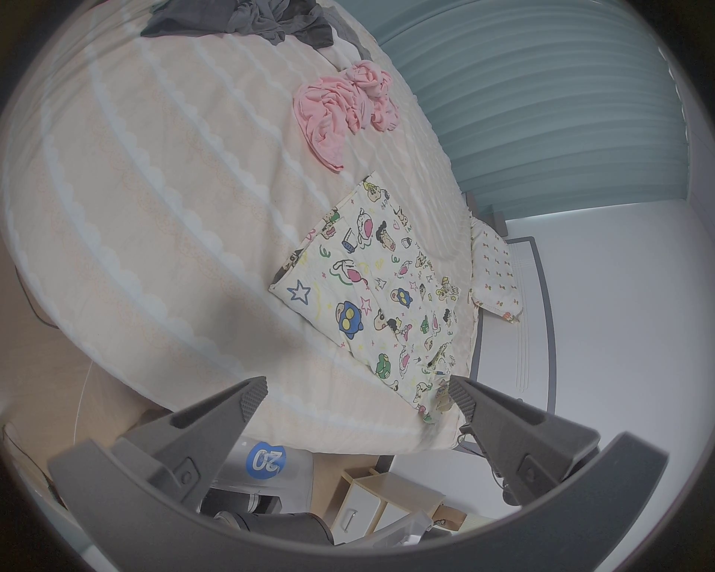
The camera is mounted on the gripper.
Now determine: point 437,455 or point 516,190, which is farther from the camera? point 516,190
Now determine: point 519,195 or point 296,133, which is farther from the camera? point 519,195
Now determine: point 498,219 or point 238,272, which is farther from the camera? point 498,219
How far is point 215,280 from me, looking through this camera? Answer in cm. 15.4
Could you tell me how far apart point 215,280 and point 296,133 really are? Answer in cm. 23.9
